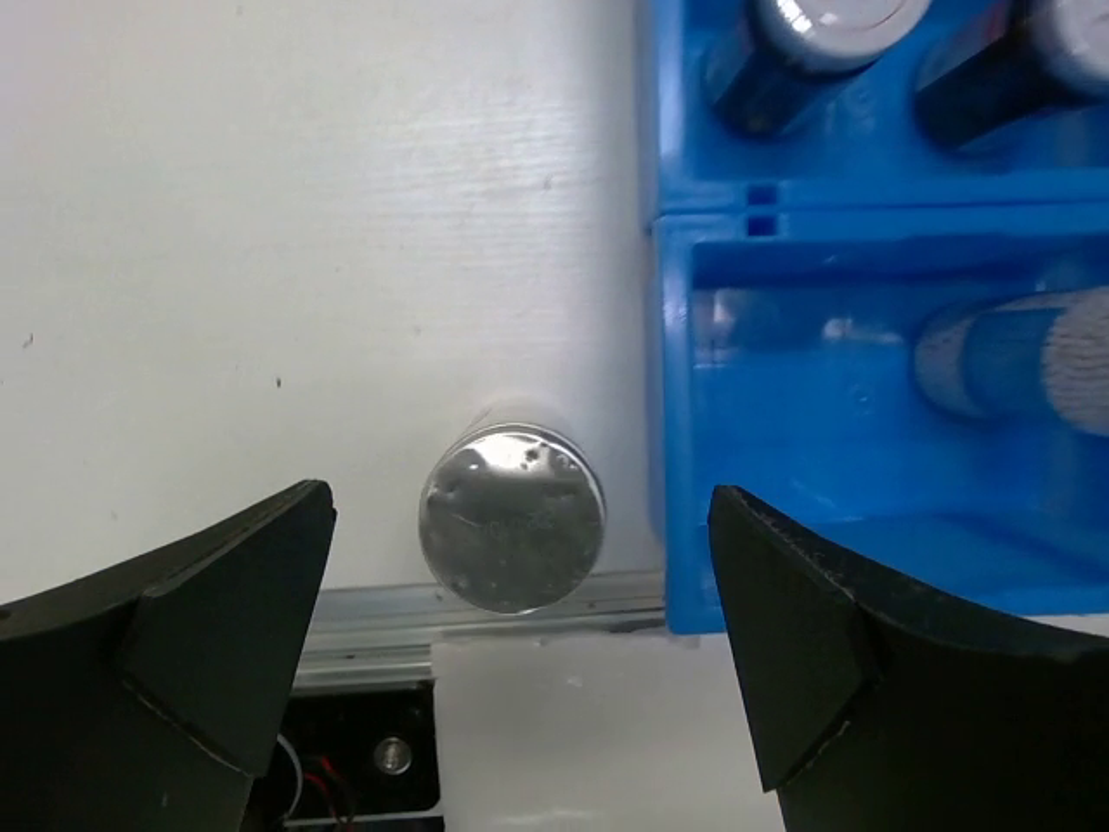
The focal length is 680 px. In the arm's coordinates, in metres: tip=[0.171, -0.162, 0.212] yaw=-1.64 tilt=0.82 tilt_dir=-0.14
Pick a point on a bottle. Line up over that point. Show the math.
Bottle: at (791, 52)
Where the gripper would land: (511, 467)
Gap right in the picture ≈ 0.106 m
Gap up in the picture ≈ 0.149 m
Picture right, in the arm's axes = (cos(yaw), sin(yaw)) = (cos(-1.64), sin(-1.64)) = (-0.069, -0.998)
Picture up, in the arm's axes = (-sin(yaw), cos(yaw)) = (0.998, -0.069)
Move = gap right × picture right + gap up × picture up = 0.106 × (-0.069, -0.998) + 0.149 × (0.998, -0.069) = (0.141, -0.116) m
Target = tip + move = (0.171, -0.162) + (0.141, -0.116) = (0.312, -0.278) m
Distance to move = √(0.141² + (-0.116)²) = 0.183 m
Lined up before moving (within 0.02 m)? 0.183 ≥ 0.02, so no
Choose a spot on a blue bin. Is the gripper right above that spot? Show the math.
Blue bin: at (787, 316)
Where the gripper would land: (511, 467)
Gap right in the picture ≈ 0.144 m
Gap up in the picture ≈ 0.059 m
Picture right, in the arm's axes = (cos(yaw), sin(yaw)) = (cos(-1.64), sin(-1.64)) = (-0.069, -0.998)
Picture up, in the arm's axes = (-sin(yaw), cos(yaw)) = (0.998, -0.069)
Move = gap right × picture right + gap up × picture up = 0.144 × (-0.069, -0.998) + 0.059 × (0.998, -0.069) = (0.049, -0.148) m
Target = tip + move = (0.171, -0.162) + (0.049, -0.148) = (0.220, -0.310) m
Distance to move = √(0.049² + (-0.148)²) = 0.156 m
Lined up (within 0.02 m)? 0.156 ≥ 0.02, so no
